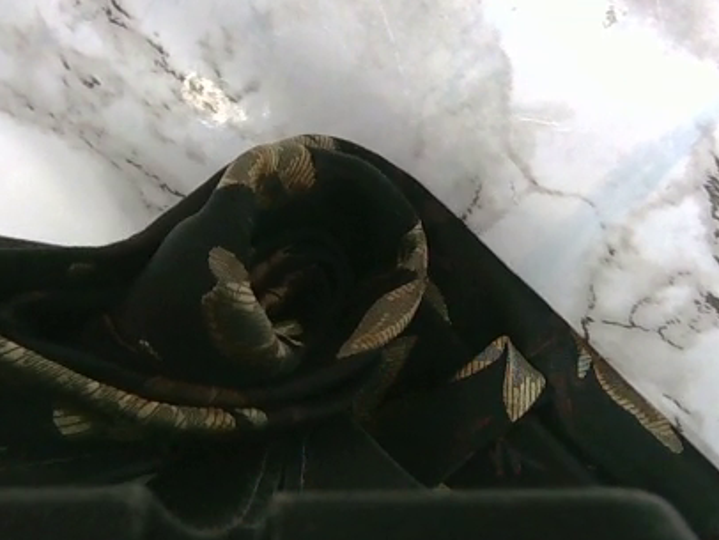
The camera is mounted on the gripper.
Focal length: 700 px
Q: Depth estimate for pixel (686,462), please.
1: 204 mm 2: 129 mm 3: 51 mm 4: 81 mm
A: 2
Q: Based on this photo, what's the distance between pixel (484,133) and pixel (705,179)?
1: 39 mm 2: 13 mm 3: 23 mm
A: 1
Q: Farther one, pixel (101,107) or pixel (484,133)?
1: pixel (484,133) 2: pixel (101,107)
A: 2
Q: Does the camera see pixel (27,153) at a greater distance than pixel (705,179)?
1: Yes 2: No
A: 1
